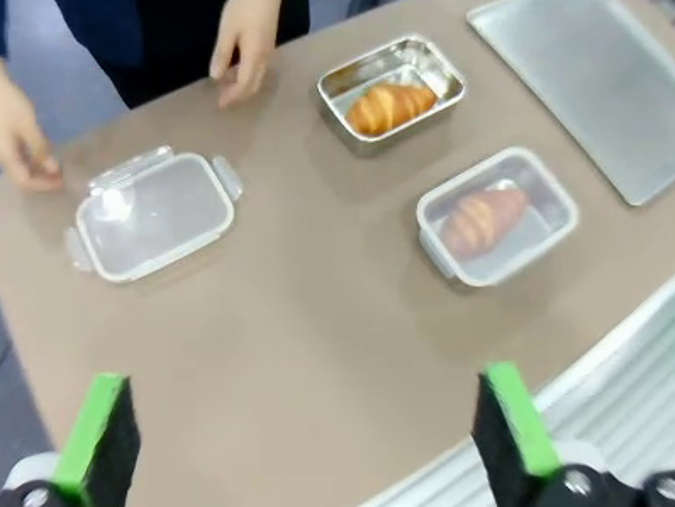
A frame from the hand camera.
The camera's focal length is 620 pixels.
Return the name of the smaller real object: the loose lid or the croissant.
croissant
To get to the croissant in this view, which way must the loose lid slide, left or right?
right
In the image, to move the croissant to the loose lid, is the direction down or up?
down
